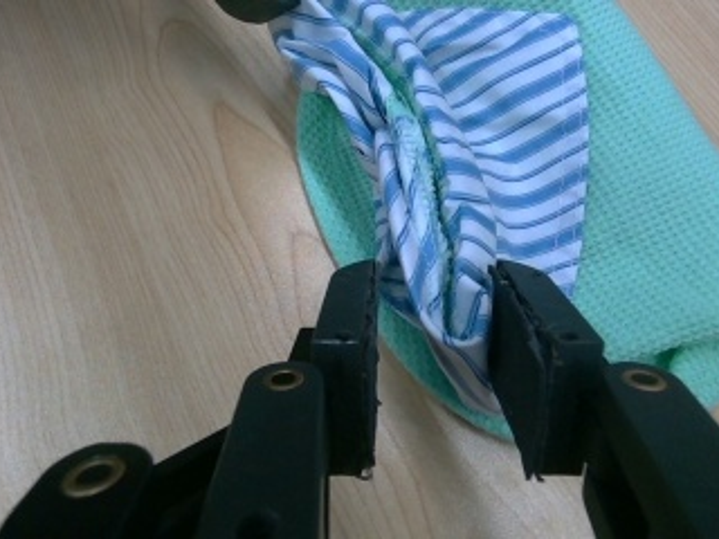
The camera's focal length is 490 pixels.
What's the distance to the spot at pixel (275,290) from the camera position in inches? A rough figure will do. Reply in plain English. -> The camera is 6 inches from the spot at pixel (275,290).
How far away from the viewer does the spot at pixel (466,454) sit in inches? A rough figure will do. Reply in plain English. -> Approximately 5 inches.
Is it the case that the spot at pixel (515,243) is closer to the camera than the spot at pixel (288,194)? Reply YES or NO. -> YES
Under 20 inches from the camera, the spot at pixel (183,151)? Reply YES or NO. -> YES
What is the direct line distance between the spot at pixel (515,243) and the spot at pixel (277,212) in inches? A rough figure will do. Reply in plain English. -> Straight line: 3 inches.
